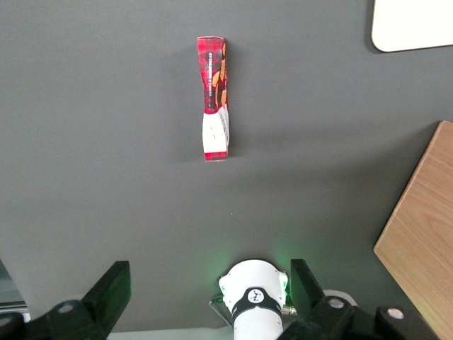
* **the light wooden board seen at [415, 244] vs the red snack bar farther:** light wooden board
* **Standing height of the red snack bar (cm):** 6.1
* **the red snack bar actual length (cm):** 22.8
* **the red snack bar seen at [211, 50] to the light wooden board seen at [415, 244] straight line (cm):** 57.1
